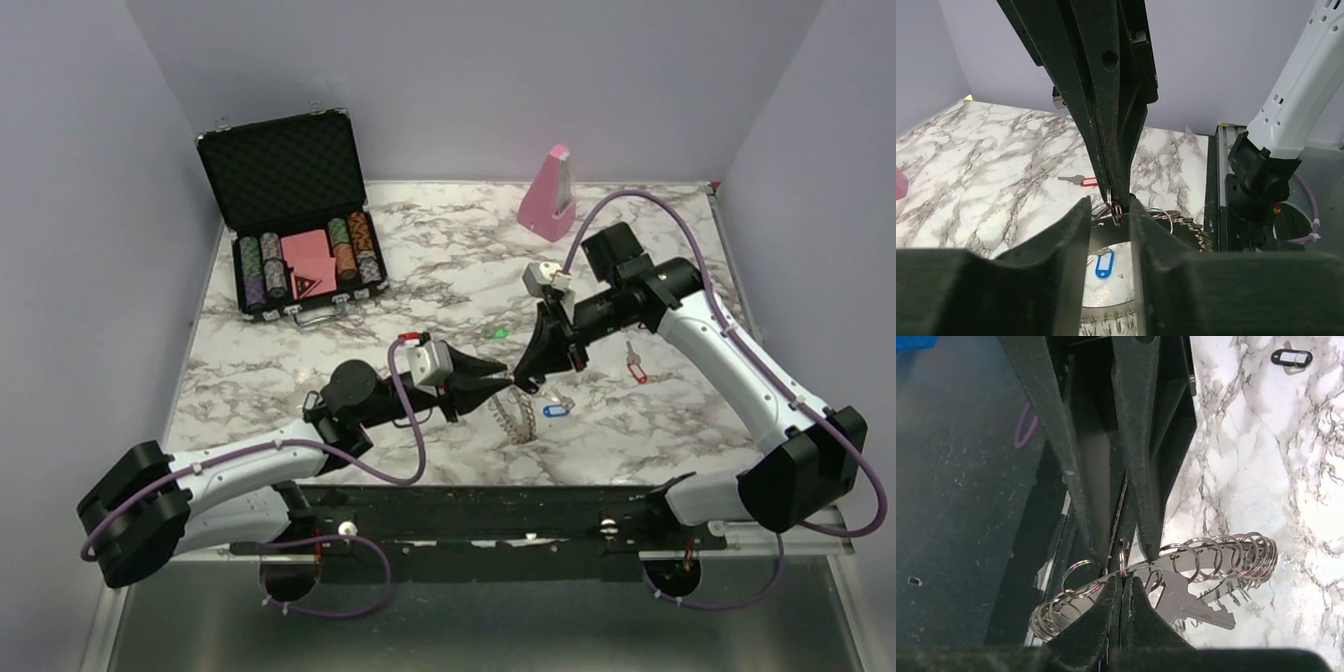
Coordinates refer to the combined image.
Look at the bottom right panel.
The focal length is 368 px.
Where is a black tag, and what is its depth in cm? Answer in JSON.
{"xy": [1292, 357], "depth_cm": 44.4}
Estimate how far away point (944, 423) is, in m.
0.576
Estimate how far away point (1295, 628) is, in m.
0.346
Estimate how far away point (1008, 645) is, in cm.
41.6
